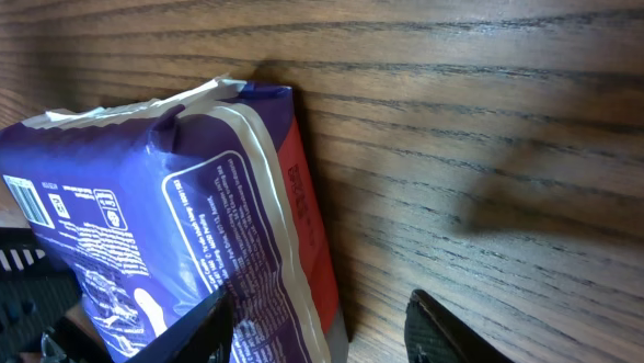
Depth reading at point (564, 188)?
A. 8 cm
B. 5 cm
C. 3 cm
A. 8 cm
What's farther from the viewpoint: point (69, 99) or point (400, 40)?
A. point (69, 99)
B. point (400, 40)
A. point (69, 99)
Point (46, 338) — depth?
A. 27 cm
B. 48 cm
B. 48 cm
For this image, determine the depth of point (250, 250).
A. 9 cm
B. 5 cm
A. 9 cm
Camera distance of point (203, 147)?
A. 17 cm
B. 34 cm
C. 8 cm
C. 8 cm
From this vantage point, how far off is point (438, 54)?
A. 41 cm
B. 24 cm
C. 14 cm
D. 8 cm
D. 8 cm
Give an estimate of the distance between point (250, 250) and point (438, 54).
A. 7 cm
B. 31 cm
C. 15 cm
A. 7 cm
